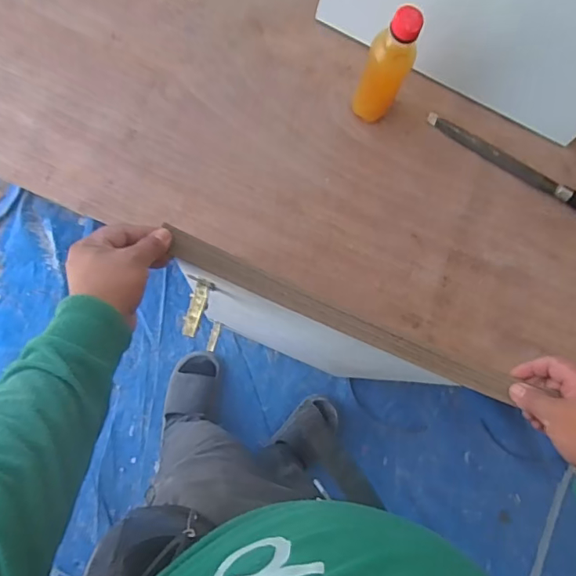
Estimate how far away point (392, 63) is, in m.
0.55
